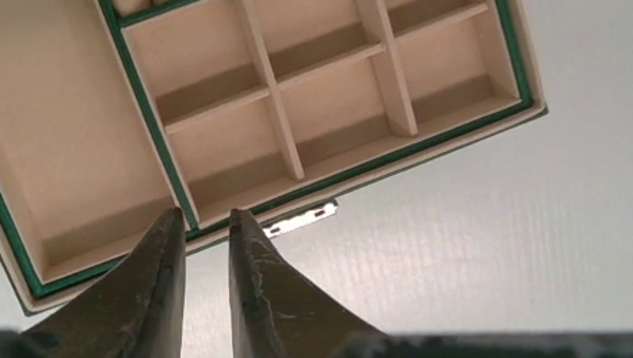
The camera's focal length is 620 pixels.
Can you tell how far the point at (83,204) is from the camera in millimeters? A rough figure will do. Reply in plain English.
240 mm or so.
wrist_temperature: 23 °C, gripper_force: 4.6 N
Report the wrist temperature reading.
The wrist temperature is 23 °C.
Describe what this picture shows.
A gripper's two dark fingers are above a light surface holding a tan box with green edging and several compartments, with a small white strip beside it.
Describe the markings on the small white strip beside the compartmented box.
Small dark reddish marks
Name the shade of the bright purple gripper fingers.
They're dark grey-brown, not purple.
